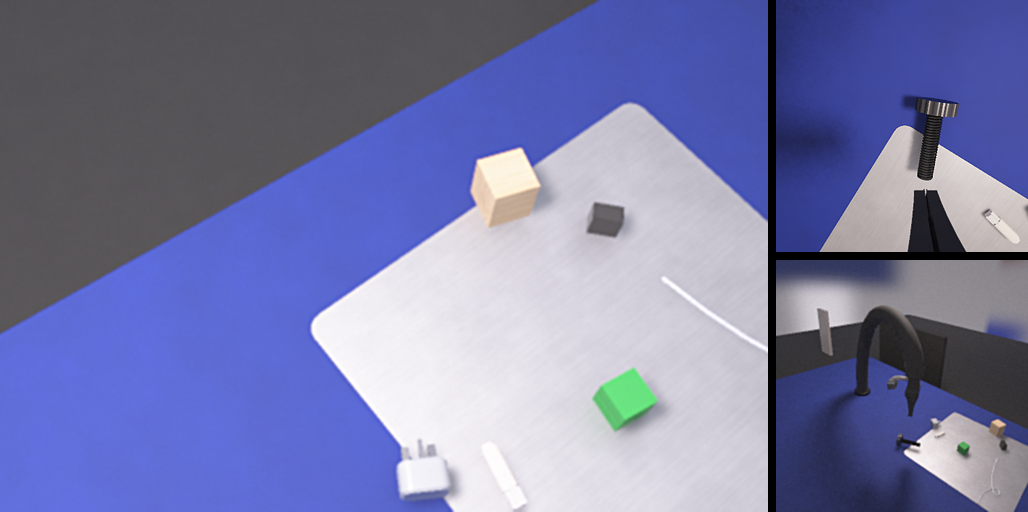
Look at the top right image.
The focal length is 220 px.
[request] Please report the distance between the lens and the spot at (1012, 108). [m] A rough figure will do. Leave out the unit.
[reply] 0.26
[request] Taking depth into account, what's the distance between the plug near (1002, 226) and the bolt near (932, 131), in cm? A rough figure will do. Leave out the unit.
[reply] 16
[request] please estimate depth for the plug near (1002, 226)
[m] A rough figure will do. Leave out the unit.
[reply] 0.28
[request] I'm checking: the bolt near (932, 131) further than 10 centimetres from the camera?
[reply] Yes.
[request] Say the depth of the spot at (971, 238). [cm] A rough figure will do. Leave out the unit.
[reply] 30
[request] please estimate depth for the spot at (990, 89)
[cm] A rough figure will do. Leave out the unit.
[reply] 26
